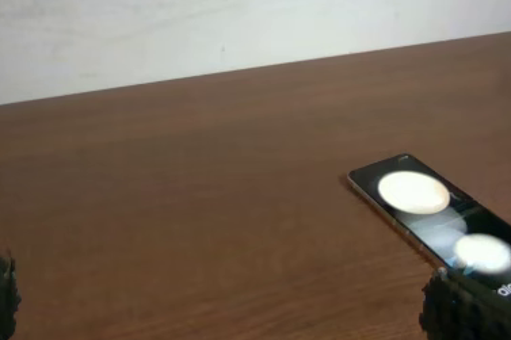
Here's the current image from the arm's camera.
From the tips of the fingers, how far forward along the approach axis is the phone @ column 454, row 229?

19.3 centimetres more.

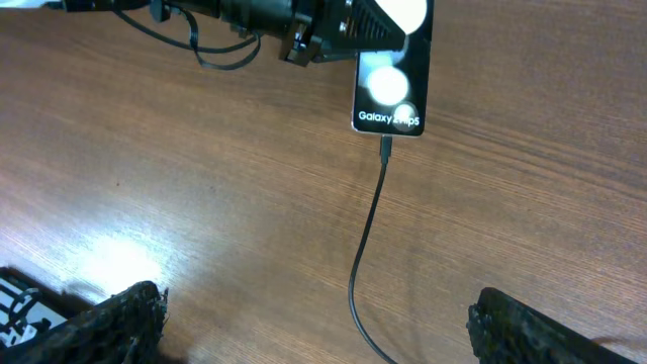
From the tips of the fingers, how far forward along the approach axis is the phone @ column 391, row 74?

23.7 centimetres more.

